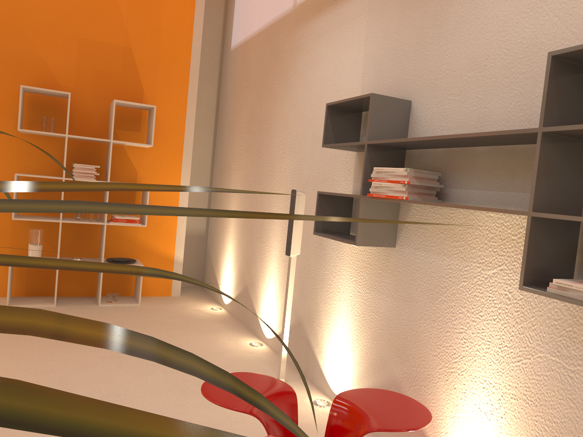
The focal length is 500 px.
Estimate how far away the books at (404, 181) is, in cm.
243.9
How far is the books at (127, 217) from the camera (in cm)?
503.2
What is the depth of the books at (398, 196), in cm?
244.3
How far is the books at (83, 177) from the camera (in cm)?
489.0
